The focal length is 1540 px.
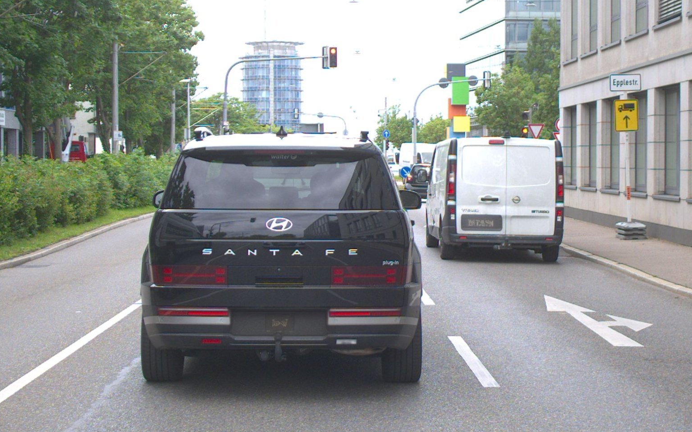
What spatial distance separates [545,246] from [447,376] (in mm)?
12322

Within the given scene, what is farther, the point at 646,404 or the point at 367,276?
the point at 646,404

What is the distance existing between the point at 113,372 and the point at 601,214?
83.3ft

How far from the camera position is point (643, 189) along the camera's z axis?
31309 mm

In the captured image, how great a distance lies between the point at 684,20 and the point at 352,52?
39.4 m

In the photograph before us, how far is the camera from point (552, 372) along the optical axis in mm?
11460

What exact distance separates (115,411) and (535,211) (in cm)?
1452

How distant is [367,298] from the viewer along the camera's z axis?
30.5 feet

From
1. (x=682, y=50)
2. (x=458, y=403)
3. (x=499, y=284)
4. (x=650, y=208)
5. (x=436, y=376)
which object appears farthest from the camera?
(x=650, y=208)

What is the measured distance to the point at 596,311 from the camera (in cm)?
1627

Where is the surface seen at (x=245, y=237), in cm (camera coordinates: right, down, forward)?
(-60, 13, 919)

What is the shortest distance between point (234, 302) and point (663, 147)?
20828 mm

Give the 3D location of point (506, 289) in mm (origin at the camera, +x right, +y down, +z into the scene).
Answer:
(1954, 894, 18810)

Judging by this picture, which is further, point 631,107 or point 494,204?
point 631,107

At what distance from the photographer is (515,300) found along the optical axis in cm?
1752

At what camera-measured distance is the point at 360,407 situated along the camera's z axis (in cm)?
986

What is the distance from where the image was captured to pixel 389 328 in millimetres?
9346

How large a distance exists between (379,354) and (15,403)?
2.41 metres

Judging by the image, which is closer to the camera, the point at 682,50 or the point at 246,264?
the point at 246,264

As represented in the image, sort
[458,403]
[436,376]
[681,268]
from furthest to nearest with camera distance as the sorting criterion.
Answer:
[681,268] > [436,376] > [458,403]

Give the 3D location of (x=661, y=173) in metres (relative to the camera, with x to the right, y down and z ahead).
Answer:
(5.91, -0.79, 28.95)

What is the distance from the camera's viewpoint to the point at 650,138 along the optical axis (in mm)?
31258

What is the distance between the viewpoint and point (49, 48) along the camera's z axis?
5523 centimetres
